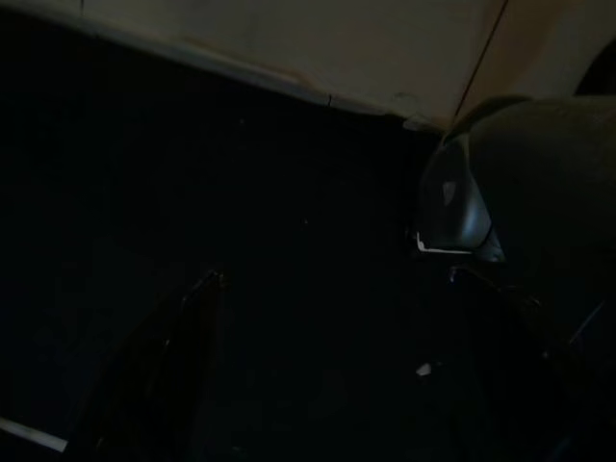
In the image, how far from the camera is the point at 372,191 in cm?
60.1

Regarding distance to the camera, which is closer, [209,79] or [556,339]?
[556,339]

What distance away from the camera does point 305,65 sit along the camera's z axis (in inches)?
22.22

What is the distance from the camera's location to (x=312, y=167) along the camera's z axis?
60.3cm

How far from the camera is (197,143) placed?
0.605 metres

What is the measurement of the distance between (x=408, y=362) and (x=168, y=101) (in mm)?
532

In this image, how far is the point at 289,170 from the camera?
1.990 ft

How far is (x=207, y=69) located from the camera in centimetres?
58.0

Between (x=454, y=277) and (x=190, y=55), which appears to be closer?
(x=454, y=277)

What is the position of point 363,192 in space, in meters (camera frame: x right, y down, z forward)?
(0.078, -0.062, 0.603)

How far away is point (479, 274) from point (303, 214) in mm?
524

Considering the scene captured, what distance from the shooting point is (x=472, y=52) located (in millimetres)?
529

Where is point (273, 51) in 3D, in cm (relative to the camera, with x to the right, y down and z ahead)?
(-5.6, -26.2, 56.4)

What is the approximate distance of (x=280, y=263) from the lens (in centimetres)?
61.6

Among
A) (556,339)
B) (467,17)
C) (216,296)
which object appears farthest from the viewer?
(467,17)

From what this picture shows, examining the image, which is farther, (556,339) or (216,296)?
(216,296)

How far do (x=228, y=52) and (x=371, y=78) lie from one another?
8.33 inches

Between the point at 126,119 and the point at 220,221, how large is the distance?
21.0 centimetres

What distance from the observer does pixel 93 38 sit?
0.577m

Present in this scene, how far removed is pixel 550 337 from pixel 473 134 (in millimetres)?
203

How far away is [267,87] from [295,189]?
0.514 feet

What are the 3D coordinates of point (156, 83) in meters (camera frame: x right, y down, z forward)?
(-0.234, -0.224, 0.584)

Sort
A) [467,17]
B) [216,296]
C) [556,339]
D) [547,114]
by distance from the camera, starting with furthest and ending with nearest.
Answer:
[467,17], [547,114], [216,296], [556,339]
